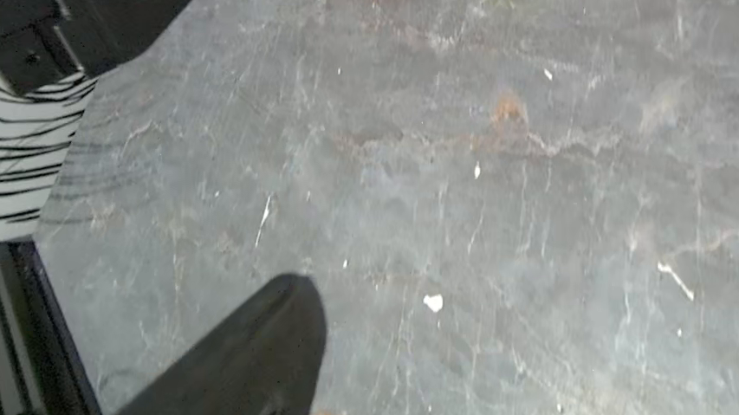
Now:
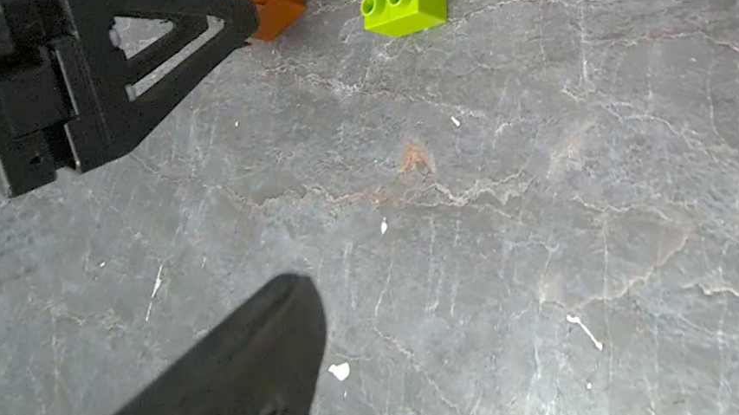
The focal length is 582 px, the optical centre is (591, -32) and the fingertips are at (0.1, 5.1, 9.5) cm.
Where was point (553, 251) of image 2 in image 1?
[644, 202]
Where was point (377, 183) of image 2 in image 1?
[471, 130]
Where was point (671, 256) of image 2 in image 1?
out of view
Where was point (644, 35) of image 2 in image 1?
out of view
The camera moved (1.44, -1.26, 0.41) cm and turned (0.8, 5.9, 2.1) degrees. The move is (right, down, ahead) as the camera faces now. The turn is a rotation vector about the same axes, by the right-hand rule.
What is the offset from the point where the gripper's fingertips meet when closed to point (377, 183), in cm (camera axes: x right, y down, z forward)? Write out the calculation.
Same point in image 1: (471, 130)
Lens distortion: small
Without the rotation = (471, 130) rotated by (-0.8, -5.9, -2.1) degrees = (413, 149)
Parallax in x = 413 - 377 = 36 px
Pixels from centre = 413 - 591 = -178 px
Depth = (focal length * move right - pixels from centre * move ahead) / parallax = (582 * 1.44 - (-178) * 0.41) / 36 = (838.08 - (-72.98)) / 36 = 911.06 / 36 = 25.3 cm
Right of the camera ~ -9.3 cm
Down from the camera ~ 8.7 cm
From the fingertips = (right, down, depth) - fingertips = (-9.3, 8.7, 25.3) - (0.1, 5.1, 9.5) = (-9.4, 3.6, 15.8) cm
If I closed now, would that point be between the fingertips? no
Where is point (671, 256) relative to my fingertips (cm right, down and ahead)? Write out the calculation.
Same point in image 1: out of view, so can't triangulate
Depth by eye ~ 19.1 cm
Right of the camera ~ 2.7 cm
Down from the camera ~ 8.8 cm
From the fingertips = (right, down, depth) - fingertips = (2.7, 8.8, 19.1) - (0.1, 5.1, 9.5) = (2.6, 3.7, 9.6) cm
If I closed now, would that point be between the fingertips? no
